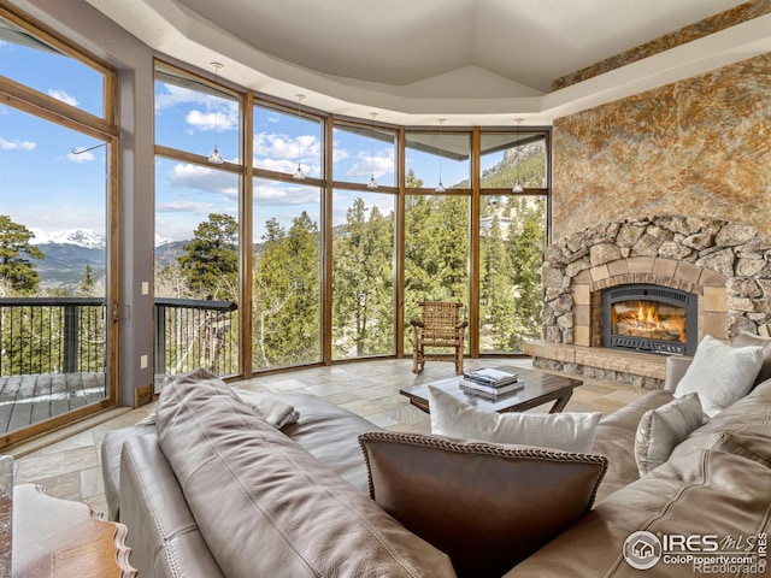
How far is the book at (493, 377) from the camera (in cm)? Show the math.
Opposite edges: (469, 372), (516, 382)
True size ≈ 33.2 cm
Size in pixels = √((516 - 469)² + (382 - 372)²) = 48 px
Focal length ≈ 430 px
Depth = focal length × true size / size in pixels = 430 × 33.2 / 48 = 297.4 cm
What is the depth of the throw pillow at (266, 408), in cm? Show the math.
Opposite edges: (236, 388), (294, 423)
True size ≈ 29.4 cm
Size in pixels = √((294 - 236)² + (423 - 388)²) = 68 px
Depth = focal length × true size / size in pixels = 430 × 29.4 / 68 = 185.9 cm
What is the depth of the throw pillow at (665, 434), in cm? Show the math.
Opposite edges: (697, 395), (634, 459)
True size ≈ 27.5 cm
Size in pixels = √((697 - 634)² + (459 - 395)²) = 90 px
Depth = focal length × true size / size in pixels = 430 × 27.5 / 90 = 131.4 cm
